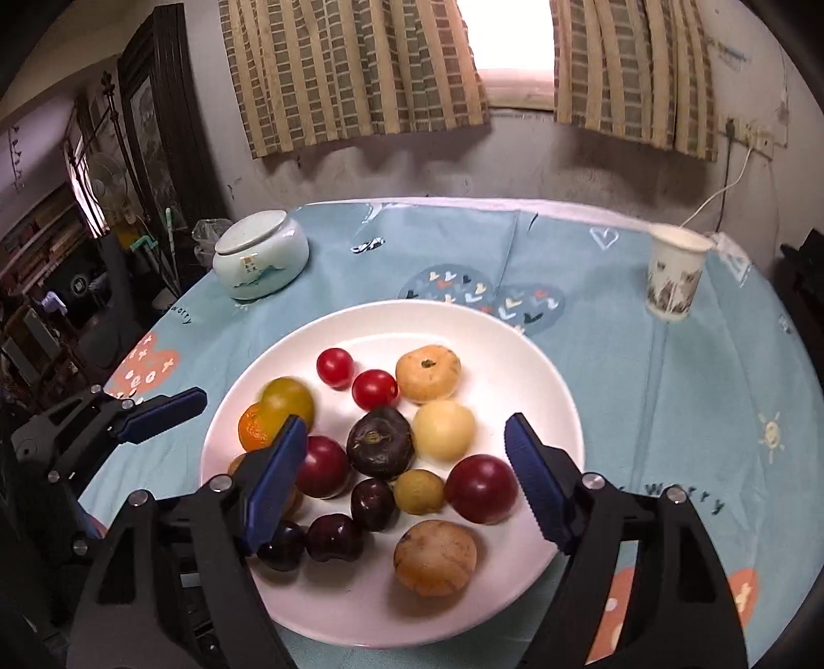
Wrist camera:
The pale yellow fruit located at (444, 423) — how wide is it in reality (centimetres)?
Roughly 3.7 cm
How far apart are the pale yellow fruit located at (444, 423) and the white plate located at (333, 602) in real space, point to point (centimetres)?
Roughly 12.6 cm
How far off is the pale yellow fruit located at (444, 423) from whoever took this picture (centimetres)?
Roughly 17.7 cm
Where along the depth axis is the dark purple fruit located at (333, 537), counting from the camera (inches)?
Roughly 5.5 in
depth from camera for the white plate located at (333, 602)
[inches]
Roughly 4.9 in
